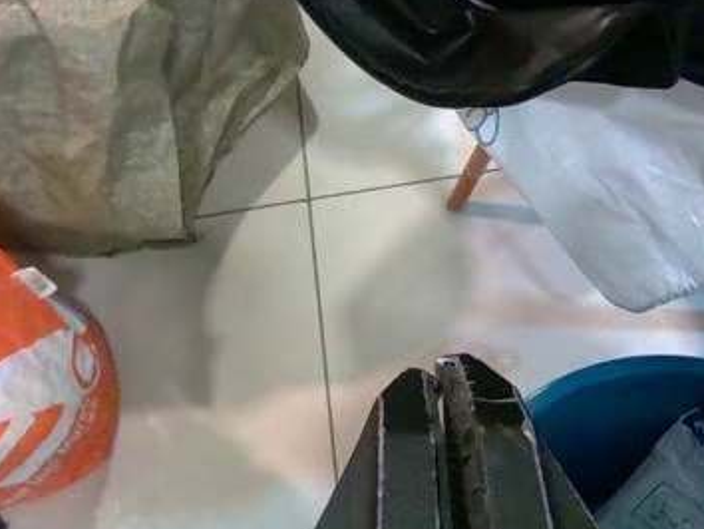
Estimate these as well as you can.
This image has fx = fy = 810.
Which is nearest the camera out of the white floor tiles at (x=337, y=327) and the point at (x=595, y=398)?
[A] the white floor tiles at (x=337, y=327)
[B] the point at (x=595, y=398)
B
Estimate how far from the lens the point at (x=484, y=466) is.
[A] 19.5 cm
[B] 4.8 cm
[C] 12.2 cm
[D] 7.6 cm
D
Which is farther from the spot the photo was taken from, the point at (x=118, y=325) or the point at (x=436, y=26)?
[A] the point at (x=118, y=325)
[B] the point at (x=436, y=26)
A
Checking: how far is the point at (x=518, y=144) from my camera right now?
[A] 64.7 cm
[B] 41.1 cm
A
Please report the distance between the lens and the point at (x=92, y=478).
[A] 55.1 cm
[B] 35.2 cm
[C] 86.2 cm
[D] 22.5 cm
C
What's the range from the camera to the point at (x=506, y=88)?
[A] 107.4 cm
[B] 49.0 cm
B
